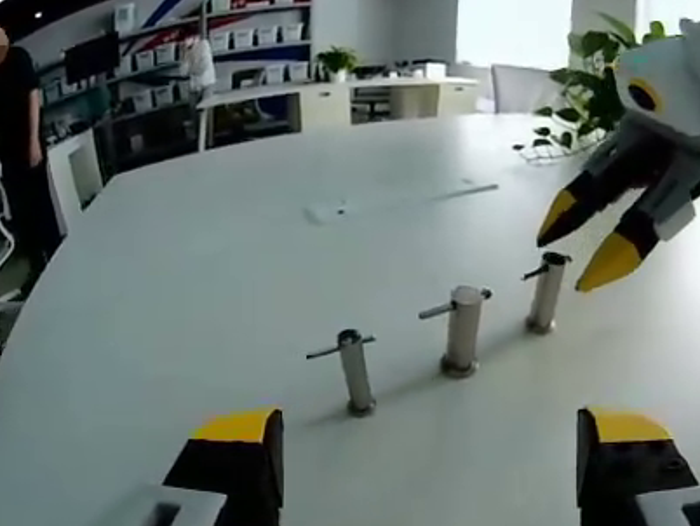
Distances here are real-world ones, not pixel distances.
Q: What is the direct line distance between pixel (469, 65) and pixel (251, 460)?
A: They're about 4.509 metres apart.
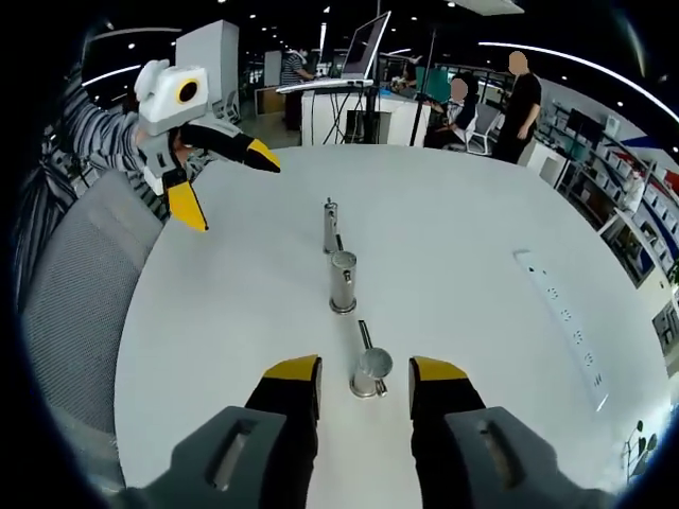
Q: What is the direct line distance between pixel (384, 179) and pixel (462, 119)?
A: They're about 2.162 metres apart.
